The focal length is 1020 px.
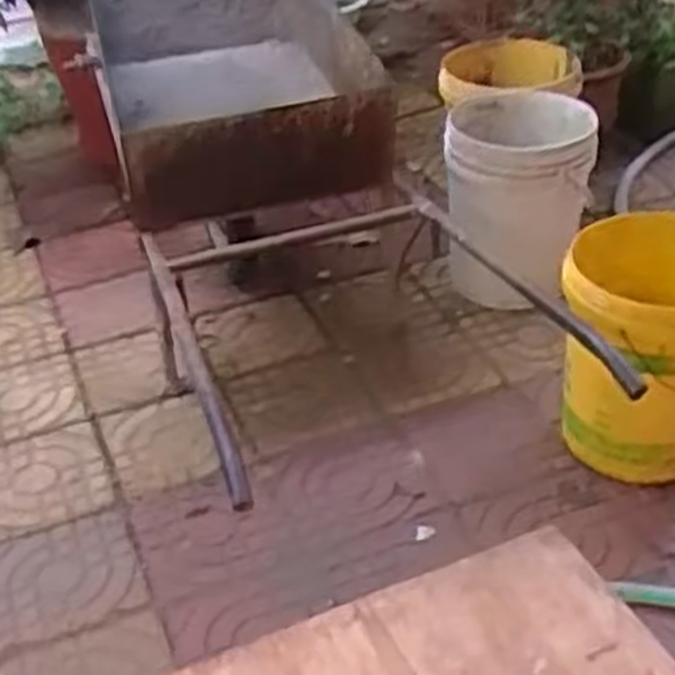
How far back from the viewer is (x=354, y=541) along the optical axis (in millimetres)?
1690

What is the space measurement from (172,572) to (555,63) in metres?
1.562

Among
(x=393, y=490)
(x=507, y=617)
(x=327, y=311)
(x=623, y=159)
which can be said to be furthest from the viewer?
(x=623, y=159)

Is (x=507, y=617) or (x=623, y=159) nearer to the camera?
(x=507, y=617)

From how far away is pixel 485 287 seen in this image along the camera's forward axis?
232.9cm

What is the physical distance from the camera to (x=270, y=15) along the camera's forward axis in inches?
92.29

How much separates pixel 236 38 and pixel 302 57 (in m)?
0.154

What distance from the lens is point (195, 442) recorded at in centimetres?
185.2

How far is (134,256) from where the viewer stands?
7.987 feet

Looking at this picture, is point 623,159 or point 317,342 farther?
point 623,159

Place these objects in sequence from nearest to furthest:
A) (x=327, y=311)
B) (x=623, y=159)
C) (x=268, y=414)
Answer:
(x=268, y=414), (x=327, y=311), (x=623, y=159)

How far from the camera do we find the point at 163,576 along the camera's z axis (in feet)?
5.529

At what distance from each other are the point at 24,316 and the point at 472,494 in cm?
121.9

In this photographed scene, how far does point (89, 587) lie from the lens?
1643 mm

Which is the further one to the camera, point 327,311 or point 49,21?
point 49,21

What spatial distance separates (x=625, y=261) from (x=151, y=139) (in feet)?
2.837

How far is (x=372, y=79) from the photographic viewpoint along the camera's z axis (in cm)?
223.1

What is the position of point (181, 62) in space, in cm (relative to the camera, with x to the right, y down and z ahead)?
(-34.7, -61.1, 230.6)

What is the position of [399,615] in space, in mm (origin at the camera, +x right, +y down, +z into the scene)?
(48, 219, 794)

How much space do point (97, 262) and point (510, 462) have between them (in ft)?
3.934

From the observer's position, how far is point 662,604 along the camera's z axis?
1500 mm

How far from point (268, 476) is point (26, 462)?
471mm

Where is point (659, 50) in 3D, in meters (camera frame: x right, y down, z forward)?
(0.768, -0.682, 2.488)
